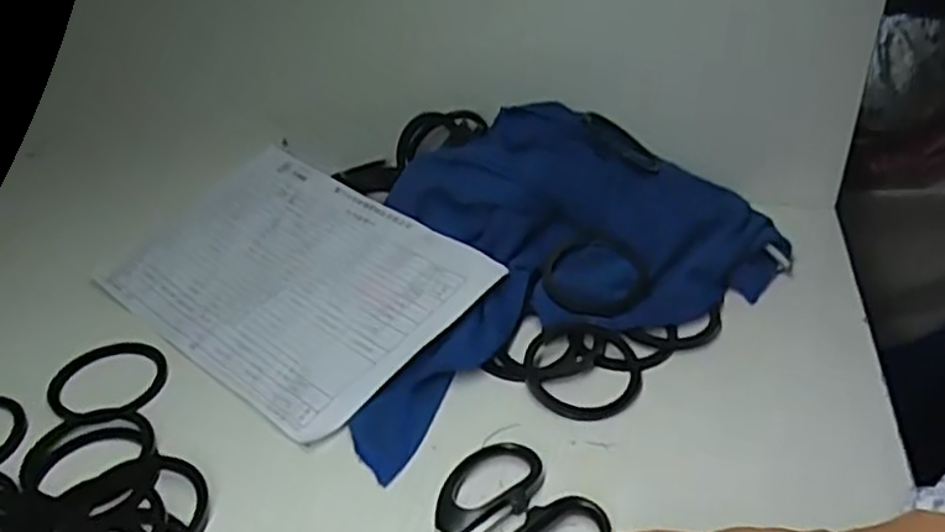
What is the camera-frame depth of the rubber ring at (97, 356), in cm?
40.3
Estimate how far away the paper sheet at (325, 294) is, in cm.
45.4
